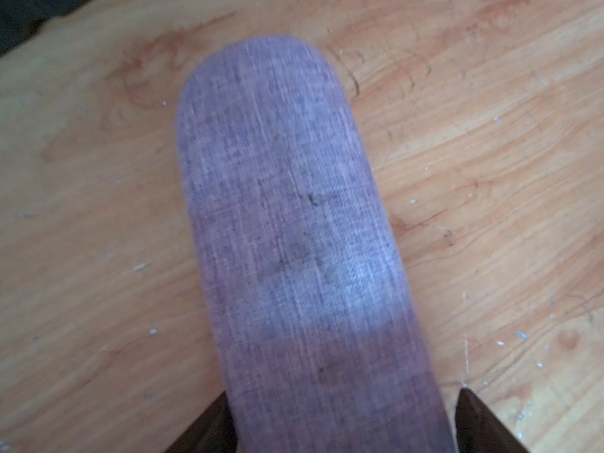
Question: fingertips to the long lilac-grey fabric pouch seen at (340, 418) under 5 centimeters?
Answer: yes

